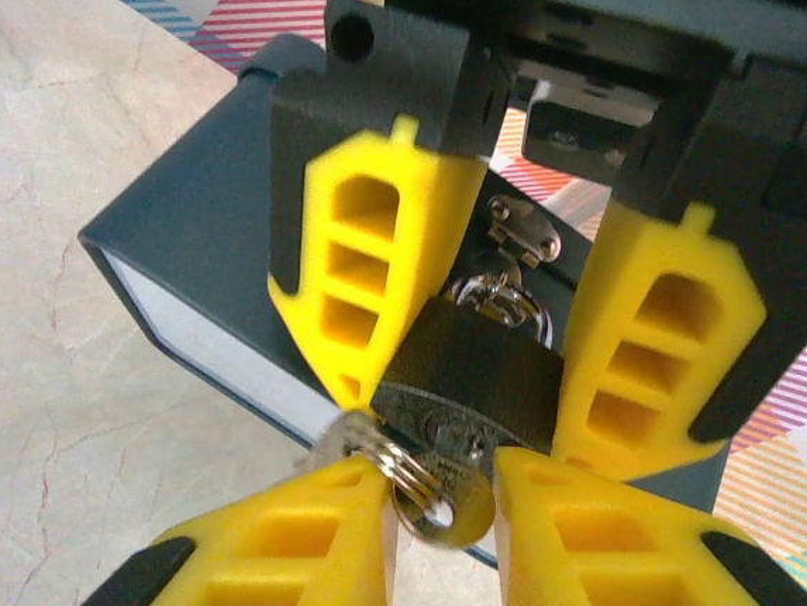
If the arm reached for the image centre instead of the dark blue picture box located at 176,261, which way would it be off from the dark blue picture box located at 176,261, right or left? Answer: right
Suppose the photo fades out column by column, beginning on the left. Is the dark blue picture box located at 176,261 gone before the middle of the picture? Answer: yes
Does a band rising from the image's bottom edge touch the small dark padlock located at 479,367 before it touches the key located at 457,505? Answer: no
